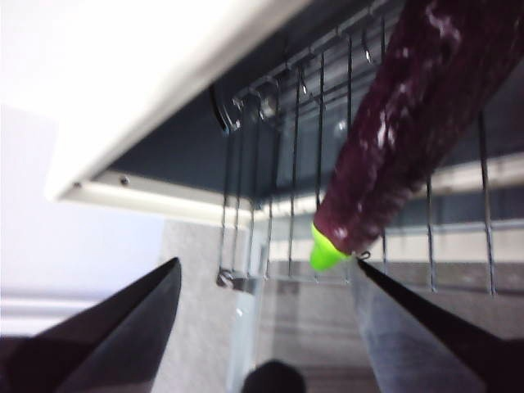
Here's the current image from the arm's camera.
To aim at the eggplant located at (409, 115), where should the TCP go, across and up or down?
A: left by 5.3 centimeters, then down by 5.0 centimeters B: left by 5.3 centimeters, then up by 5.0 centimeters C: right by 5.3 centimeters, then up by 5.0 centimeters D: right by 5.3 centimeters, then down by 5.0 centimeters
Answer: C
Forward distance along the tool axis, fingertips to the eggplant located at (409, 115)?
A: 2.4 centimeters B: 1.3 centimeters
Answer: A
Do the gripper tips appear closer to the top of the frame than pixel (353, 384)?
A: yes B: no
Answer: A
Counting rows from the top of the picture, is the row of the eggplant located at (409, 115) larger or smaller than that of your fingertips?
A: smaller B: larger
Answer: A
